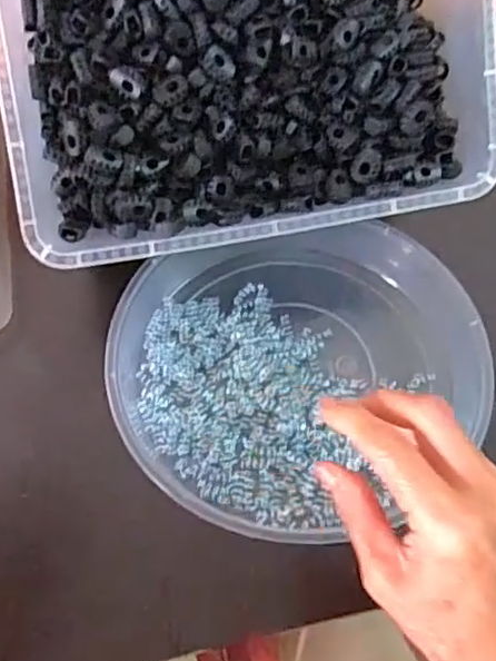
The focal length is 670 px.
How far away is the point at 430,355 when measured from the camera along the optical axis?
1.498 ft

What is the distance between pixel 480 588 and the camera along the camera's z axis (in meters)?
0.263

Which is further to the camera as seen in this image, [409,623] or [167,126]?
[167,126]

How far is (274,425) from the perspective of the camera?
42.5 centimetres

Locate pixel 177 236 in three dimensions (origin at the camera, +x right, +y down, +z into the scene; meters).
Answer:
(-0.043, -0.056, 0.399)

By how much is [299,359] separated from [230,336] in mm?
49

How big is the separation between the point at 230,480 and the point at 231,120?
0.221 meters

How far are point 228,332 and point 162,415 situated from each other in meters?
0.074

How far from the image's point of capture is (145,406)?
0.430m

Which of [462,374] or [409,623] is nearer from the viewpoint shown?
[409,623]

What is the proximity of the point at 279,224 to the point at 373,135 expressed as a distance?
8.5 centimetres

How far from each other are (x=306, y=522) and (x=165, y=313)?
0.170 metres

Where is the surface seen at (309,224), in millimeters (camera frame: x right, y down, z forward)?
(38, -65, 410)

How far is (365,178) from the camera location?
0.423 meters

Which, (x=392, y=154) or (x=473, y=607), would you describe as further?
(x=392, y=154)

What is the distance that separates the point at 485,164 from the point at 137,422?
274 mm

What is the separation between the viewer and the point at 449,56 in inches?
17.31

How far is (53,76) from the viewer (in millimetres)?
404

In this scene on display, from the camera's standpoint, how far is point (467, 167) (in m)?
0.436

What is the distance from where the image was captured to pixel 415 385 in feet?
1.470

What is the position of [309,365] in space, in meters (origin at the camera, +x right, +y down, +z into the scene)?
(0.041, 0.023, 0.450)
